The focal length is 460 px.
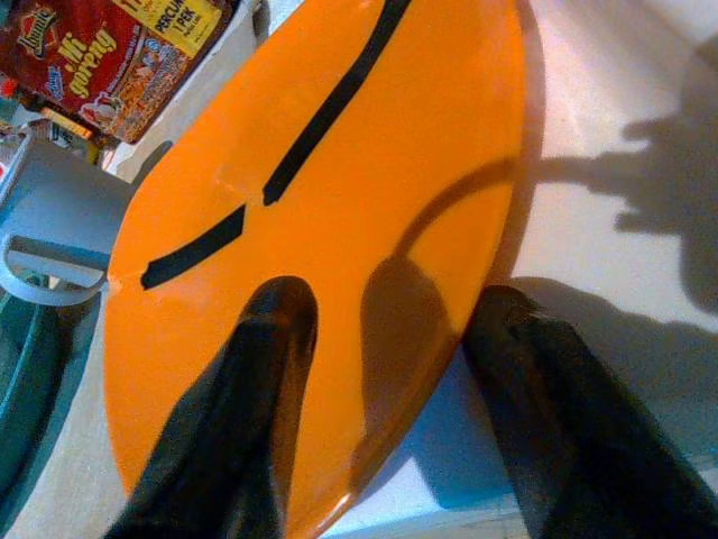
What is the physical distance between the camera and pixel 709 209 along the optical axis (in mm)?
85

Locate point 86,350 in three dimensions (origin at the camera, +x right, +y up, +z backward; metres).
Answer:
(-0.178, -0.058, -0.294)

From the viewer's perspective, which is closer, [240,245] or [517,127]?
[517,127]

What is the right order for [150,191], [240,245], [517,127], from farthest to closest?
[150,191]
[240,245]
[517,127]

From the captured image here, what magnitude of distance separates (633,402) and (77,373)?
0.32m

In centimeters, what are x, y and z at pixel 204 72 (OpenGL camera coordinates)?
(-12.2, 15.0, -35.5)

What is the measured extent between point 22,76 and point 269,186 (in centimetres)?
33.4

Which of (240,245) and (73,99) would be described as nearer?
(240,245)

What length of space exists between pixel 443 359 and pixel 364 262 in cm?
4.6

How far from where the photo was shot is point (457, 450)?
9.2 cm

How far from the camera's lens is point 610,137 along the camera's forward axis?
0.10 meters

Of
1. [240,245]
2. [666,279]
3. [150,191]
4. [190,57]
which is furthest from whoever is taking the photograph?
[190,57]

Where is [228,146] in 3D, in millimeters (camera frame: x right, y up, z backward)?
(-68, 60, -234)

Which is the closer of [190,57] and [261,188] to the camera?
[261,188]

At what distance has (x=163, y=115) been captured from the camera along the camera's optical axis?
16.11 inches

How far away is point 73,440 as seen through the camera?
255mm

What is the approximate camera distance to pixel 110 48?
1.206 ft

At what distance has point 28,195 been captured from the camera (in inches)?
9.91

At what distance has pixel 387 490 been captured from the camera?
9.9cm

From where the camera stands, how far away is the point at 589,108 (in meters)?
0.11

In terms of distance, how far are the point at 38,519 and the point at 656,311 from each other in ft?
1.03

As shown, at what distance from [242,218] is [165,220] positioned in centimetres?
7.3

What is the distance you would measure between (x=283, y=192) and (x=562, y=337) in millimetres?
134
